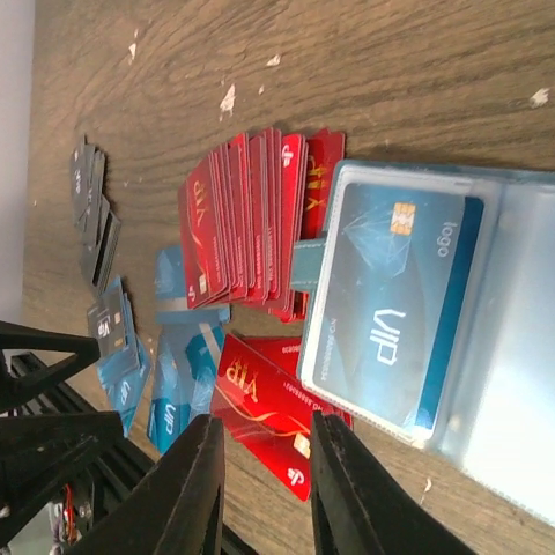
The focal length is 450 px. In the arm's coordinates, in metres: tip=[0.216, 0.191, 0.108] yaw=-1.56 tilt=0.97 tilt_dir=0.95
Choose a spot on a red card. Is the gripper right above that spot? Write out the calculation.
Red card: pixel (265, 409)
Spot straight below the gripper: (459, 393)
Gap right in the image ≈ -0.113 m
Gap up in the image ≈ -0.025 m
Image right, in the arm's axes = (cos(yaw), sin(yaw)) = (cos(-1.56), sin(-1.56)) = (0.011, -1.000)
Image up, in the arm's axes = (-sin(yaw), cos(yaw)) = (1.000, 0.011)
Move = gap right × image right + gap up × image up = -0.113 × (0.011, -1.000) + (-0.025) × (1.000, 0.011) = (-0.026, 0.113) m
New position = tip + move = (0.216, 0.191) + (-0.026, 0.113) = (0.190, 0.304) m
Distance to move = √((-0.026)² + 0.113²) = 0.116 m
Lined up (within 0.02 m)? 0.116 ≥ 0.02, so no
